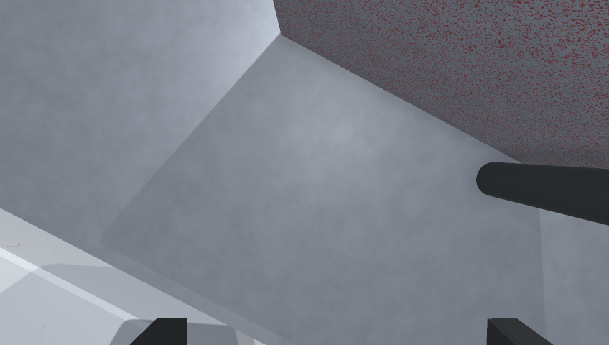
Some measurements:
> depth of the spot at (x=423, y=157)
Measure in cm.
88.2 cm
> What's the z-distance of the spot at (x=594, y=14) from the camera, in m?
0.305 m
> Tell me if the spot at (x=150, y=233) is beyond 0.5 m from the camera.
Yes
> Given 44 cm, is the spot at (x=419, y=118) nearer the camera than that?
No
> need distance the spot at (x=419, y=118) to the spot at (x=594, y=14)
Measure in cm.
57.2 cm
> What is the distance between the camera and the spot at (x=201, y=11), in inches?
34.1 in
